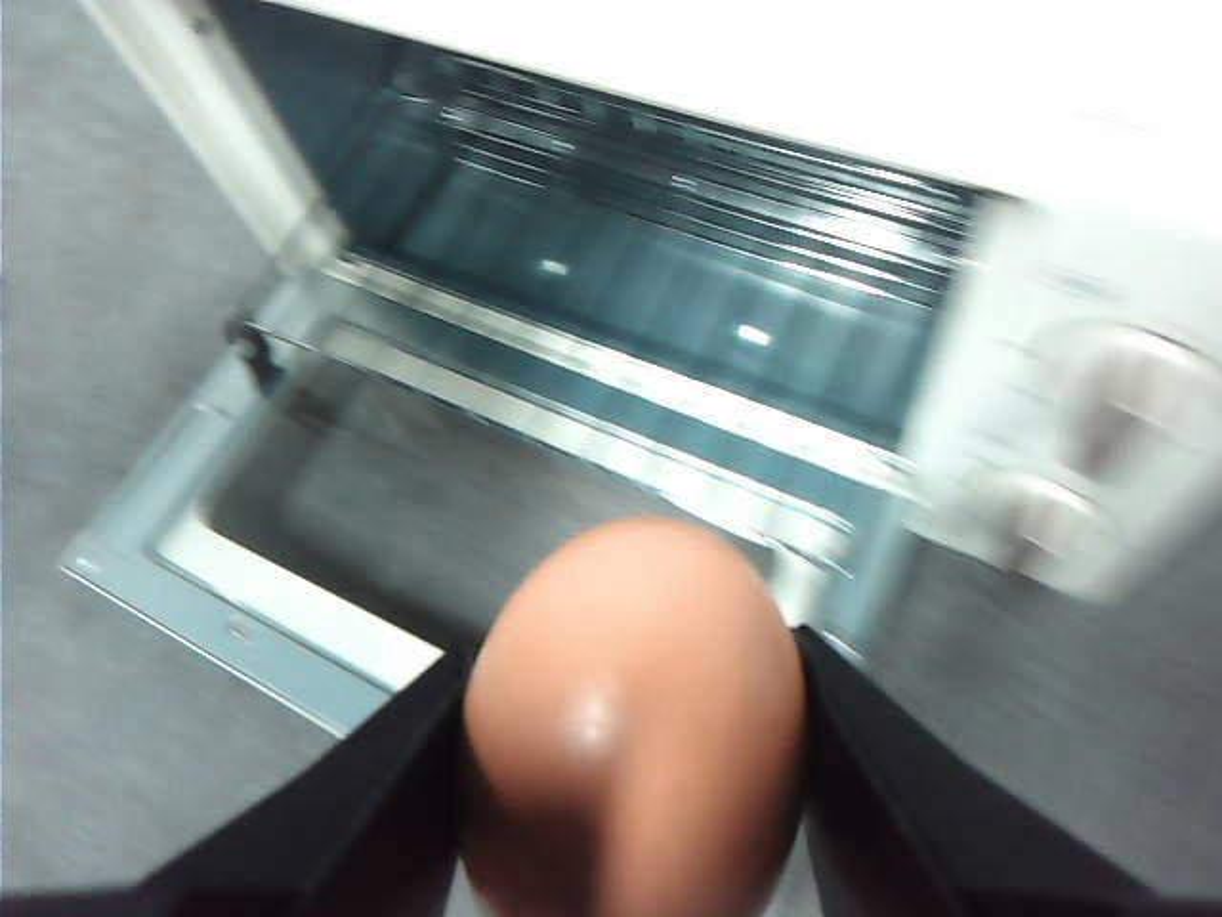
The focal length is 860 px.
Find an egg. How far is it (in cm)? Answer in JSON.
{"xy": [634, 705], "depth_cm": 9.1}
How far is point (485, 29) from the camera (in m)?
0.209
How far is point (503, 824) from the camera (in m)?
0.093
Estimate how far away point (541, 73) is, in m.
0.208
